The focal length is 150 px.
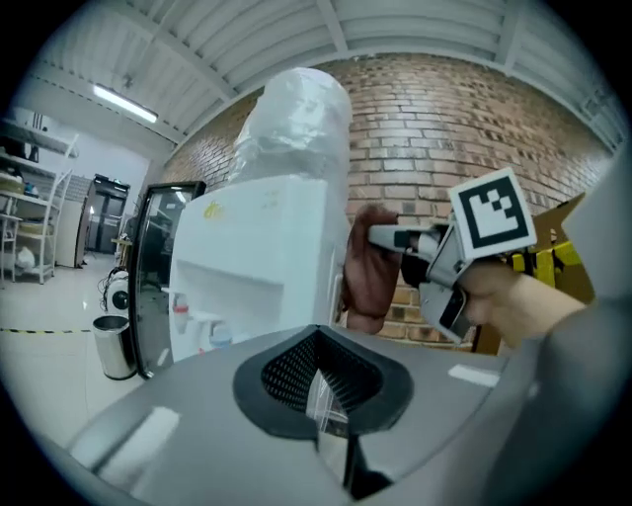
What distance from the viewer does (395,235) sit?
165mm

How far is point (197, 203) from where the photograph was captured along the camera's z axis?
0.193m

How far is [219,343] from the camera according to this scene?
0.400 ft

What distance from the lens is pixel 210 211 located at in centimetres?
17.2

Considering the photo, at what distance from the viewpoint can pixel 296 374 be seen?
77 mm

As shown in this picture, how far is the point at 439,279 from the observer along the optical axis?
0.115 meters

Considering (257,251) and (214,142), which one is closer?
(257,251)

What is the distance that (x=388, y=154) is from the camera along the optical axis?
1.641 feet

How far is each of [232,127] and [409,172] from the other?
1458mm

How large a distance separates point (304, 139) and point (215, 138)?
1604 mm

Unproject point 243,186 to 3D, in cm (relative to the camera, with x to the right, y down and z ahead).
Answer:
(-8.2, -7.8, 15.4)

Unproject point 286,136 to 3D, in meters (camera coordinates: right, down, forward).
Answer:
(-0.046, -0.194, 0.208)

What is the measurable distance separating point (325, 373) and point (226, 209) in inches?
7.62

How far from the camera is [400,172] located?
1.573ft

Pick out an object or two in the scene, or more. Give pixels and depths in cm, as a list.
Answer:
- cloth (367, 272): 21.2 cm
- dispenser (258, 257): 13.2 cm

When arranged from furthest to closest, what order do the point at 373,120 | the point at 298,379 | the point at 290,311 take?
the point at 373,120 → the point at 290,311 → the point at 298,379

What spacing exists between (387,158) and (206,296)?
2.331ft

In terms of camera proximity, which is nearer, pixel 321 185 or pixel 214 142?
pixel 321 185
